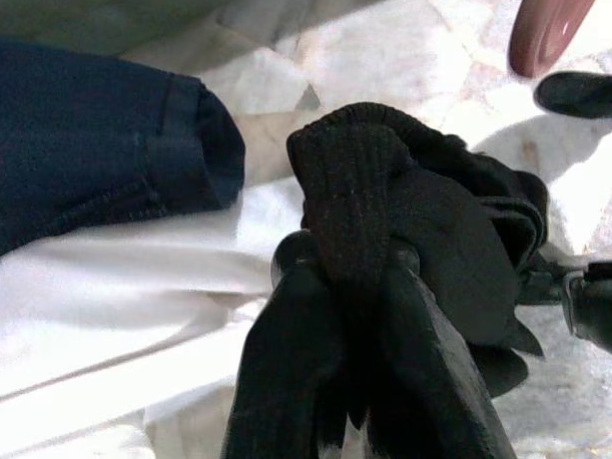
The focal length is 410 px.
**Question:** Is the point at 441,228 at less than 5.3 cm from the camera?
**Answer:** No.

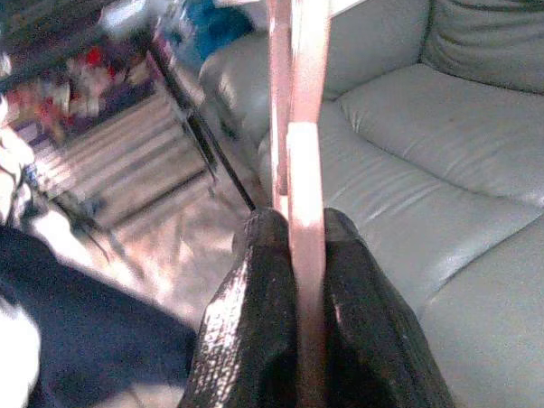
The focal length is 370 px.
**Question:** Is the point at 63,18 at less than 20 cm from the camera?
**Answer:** No.

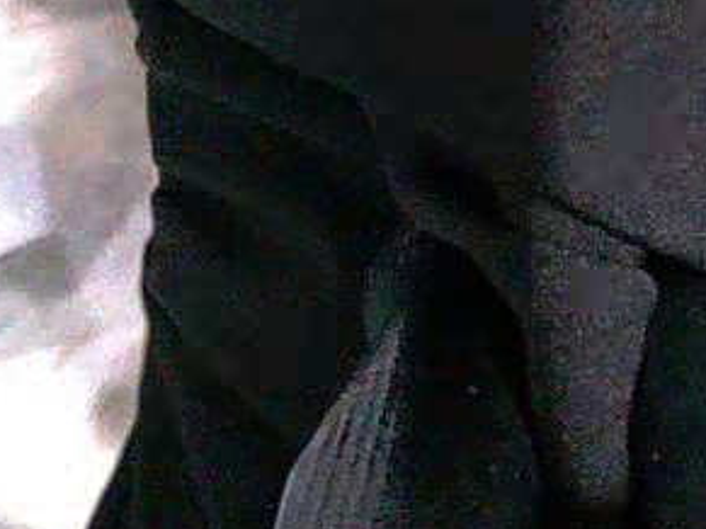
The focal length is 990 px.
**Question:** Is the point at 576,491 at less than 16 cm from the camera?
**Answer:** Yes.

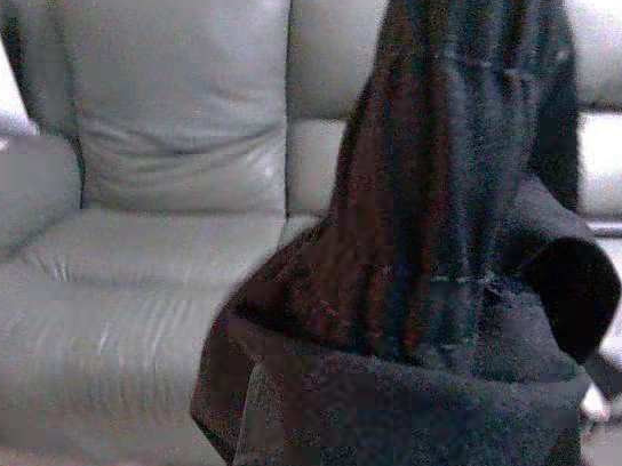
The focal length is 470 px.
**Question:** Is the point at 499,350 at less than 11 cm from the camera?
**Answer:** Yes.

